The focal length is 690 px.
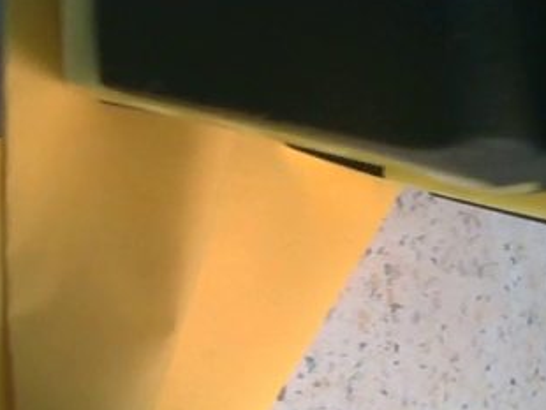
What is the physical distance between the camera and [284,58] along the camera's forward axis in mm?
55

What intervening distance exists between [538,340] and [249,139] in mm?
139

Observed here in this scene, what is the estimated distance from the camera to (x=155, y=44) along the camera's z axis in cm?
6.4

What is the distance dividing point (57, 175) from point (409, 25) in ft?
0.202

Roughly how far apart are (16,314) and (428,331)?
0.110 m

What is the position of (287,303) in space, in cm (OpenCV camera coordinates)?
(0.3, 1.9, 13.2)

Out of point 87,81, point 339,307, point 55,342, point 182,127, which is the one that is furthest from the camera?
point 339,307

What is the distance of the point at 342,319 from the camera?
0.144 meters

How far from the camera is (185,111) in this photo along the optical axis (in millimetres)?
64

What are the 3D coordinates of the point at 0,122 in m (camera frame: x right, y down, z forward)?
(-0.036, -0.011, 0.090)

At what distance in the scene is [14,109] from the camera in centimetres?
9.1

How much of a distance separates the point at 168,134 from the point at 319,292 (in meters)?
0.048

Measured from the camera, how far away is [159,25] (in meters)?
0.064

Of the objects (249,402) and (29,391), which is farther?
(249,402)

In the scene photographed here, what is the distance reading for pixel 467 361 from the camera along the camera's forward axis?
18.5cm

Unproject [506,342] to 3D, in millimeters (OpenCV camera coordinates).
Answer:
(68, 40, 202)

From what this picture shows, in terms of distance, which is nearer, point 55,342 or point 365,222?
point 55,342

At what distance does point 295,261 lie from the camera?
134 millimetres

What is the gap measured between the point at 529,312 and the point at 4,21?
17.8 cm

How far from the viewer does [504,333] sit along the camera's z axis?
0.664 feet

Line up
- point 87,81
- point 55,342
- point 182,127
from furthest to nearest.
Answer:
1. point 182,127
2. point 55,342
3. point 87,81

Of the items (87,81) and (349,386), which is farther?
(349,386)
